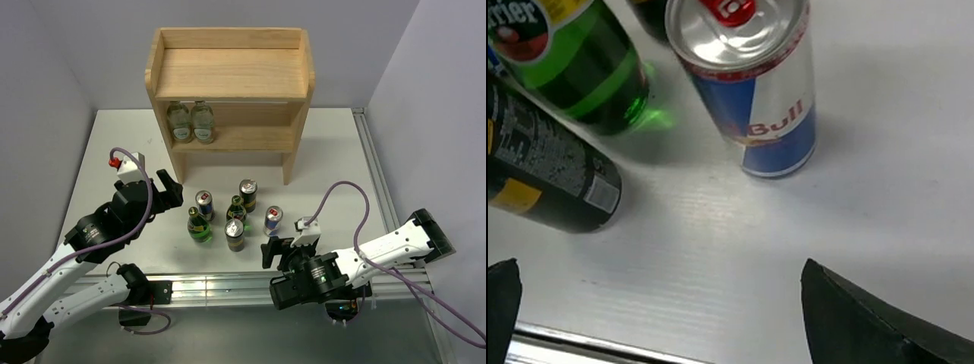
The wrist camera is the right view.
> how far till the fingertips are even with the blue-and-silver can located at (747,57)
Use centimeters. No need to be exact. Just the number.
8
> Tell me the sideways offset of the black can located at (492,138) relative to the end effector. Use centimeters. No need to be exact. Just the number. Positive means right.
-7
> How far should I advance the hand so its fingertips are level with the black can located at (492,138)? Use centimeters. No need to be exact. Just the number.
7
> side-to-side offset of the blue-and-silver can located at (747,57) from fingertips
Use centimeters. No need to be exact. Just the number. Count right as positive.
3
